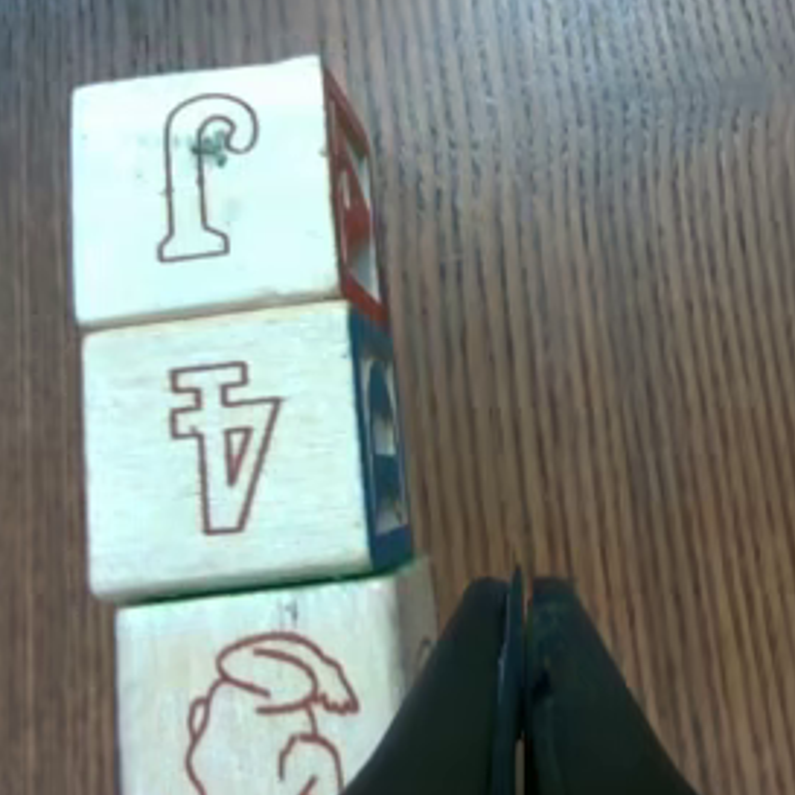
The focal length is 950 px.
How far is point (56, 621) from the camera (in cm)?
12.7
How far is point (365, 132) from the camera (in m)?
0.140
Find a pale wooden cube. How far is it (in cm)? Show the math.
Location: (225, 219)
Edges: (223, 70), (230, 309)
Size in the image = √((230 − 223)² + (309 − 70)²) = 239 px
True size ≈ 2.8 cm
Depth = focal length × true size ÷ size in the image = 950 × 2.8 ÷ 239 = 11.1 cm
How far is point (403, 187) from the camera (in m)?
0.138
